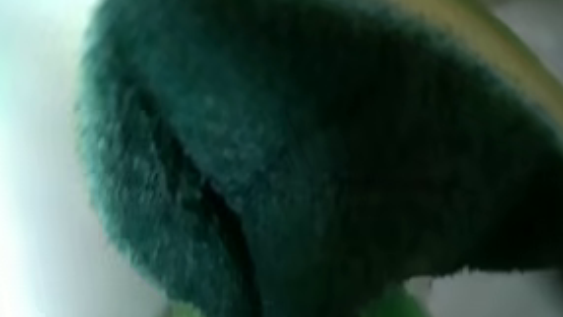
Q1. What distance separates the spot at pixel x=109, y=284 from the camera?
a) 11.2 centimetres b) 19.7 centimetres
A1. a

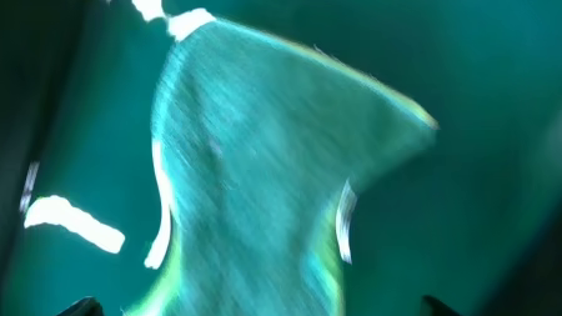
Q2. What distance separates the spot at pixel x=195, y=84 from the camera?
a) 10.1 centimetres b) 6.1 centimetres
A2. a

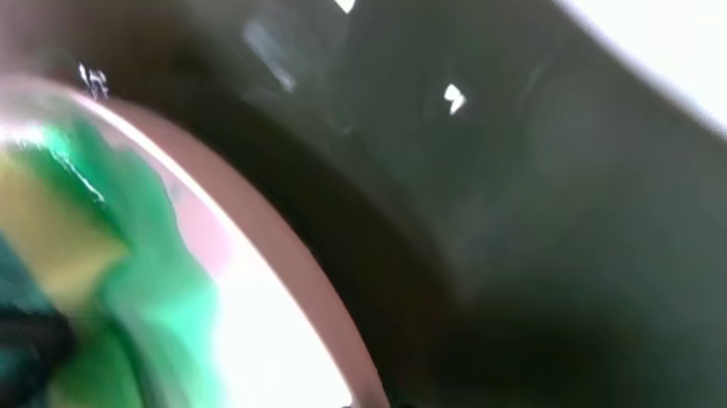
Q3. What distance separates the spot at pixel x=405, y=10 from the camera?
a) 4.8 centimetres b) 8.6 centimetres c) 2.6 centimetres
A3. b

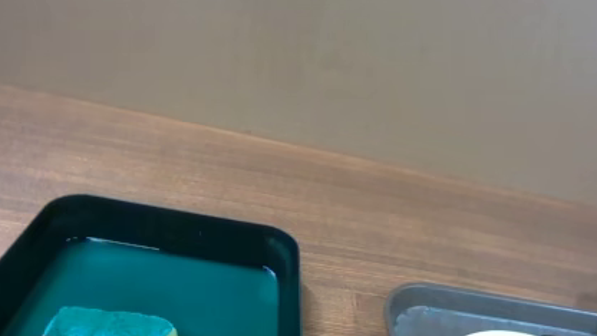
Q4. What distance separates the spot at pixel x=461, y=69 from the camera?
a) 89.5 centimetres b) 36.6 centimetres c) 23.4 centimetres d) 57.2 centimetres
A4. d

